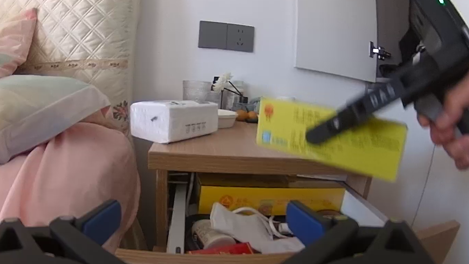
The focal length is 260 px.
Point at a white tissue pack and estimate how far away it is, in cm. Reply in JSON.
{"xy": [161, 122], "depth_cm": 36.6}
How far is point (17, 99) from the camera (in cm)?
29.1
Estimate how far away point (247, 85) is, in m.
0.767
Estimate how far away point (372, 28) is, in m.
0.723
